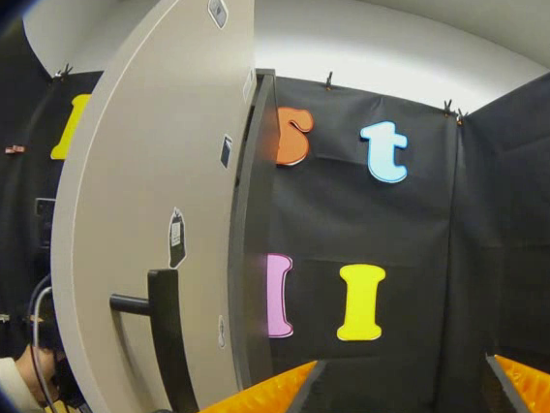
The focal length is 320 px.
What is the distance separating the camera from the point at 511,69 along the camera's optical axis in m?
0.396

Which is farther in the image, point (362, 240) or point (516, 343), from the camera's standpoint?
point (362, 240)

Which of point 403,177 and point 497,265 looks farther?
point 403,177

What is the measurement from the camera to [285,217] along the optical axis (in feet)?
0.956

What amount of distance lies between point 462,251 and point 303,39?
39.4cm

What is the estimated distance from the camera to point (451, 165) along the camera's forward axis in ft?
1.014

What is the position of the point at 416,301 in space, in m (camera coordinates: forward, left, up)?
(0.270, -0.135, -0.109)

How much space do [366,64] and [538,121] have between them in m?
0.272

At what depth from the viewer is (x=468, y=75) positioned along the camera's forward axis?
0.389 meters

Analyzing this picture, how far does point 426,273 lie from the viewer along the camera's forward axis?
0.908ft

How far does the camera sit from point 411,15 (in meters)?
0.423

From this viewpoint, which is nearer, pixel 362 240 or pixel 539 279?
pixel 539 279

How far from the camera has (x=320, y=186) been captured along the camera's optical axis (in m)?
0.299

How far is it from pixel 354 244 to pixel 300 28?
37.4cm

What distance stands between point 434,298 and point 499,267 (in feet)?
0.285

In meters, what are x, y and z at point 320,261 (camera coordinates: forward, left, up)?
(0.283, -0.041, -0.057)

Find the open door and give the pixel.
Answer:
[156, 234]

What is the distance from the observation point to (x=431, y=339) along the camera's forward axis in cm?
25.9
